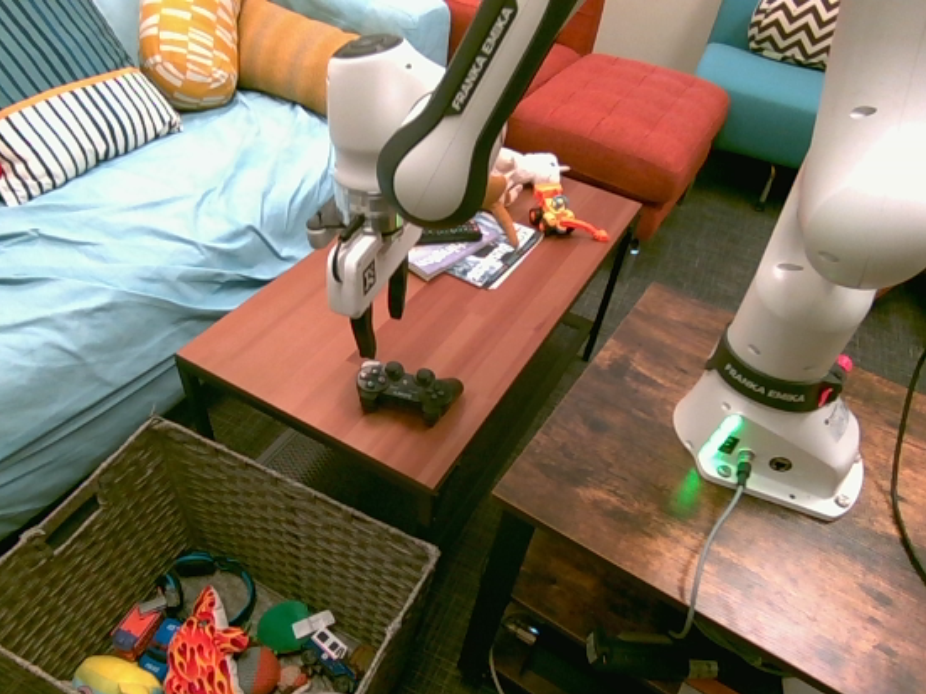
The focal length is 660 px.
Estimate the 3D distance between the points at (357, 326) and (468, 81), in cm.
33.8
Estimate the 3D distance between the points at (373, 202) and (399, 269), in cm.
15.5
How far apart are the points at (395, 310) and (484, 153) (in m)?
0.35
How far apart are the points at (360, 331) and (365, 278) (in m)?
0.10
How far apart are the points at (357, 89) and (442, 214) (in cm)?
15.0
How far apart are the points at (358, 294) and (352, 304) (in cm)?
1.3
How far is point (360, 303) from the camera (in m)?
0.72
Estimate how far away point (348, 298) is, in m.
0.71
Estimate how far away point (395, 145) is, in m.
0.56
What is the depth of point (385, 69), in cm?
60.4
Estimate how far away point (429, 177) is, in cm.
56.0
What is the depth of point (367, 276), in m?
0.72
